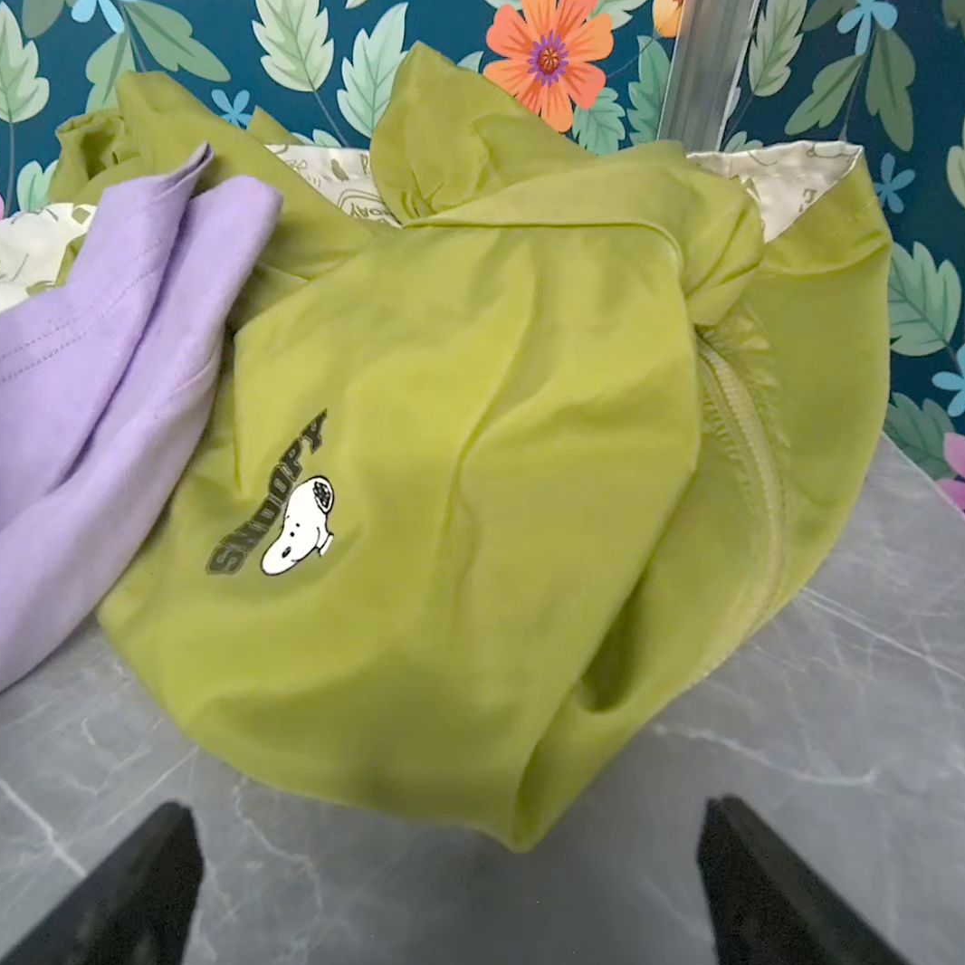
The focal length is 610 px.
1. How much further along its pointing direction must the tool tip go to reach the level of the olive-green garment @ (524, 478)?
86 millimetres
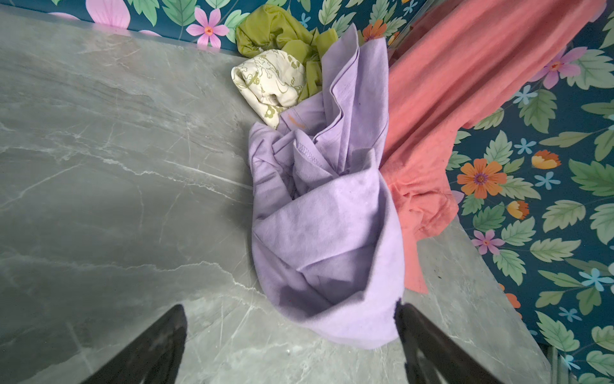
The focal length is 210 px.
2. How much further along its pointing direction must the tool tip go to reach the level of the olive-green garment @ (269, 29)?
364 millimetres
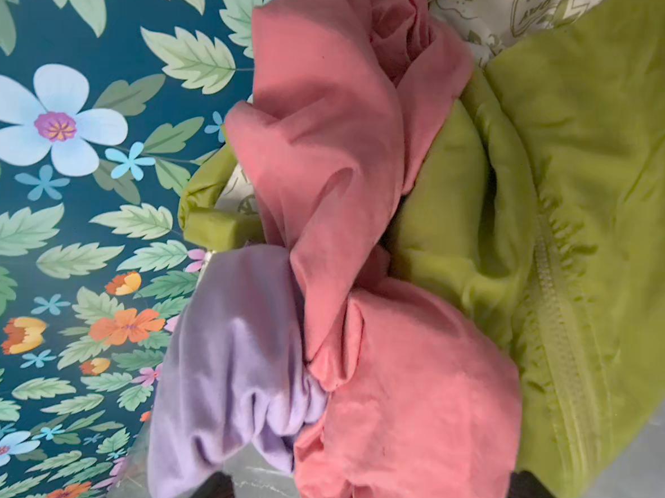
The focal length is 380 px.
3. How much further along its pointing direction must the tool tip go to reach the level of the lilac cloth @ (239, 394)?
78 millimetres
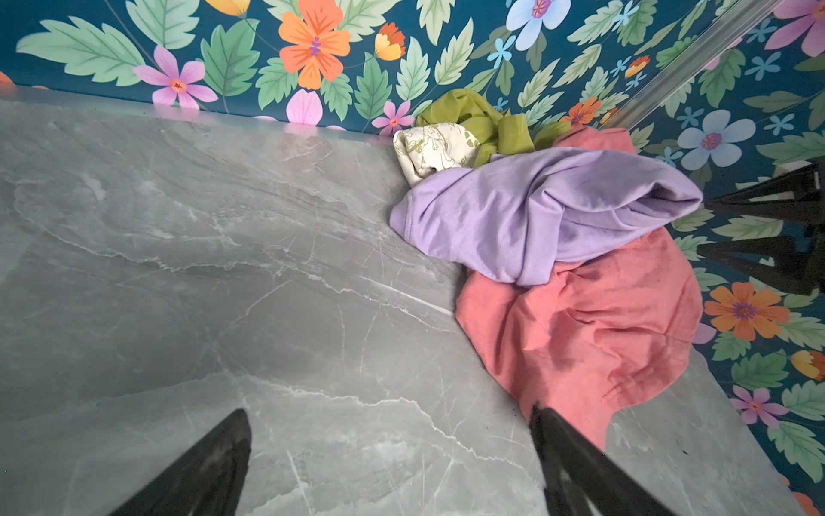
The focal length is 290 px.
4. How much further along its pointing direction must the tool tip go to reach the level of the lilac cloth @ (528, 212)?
220 millimetres
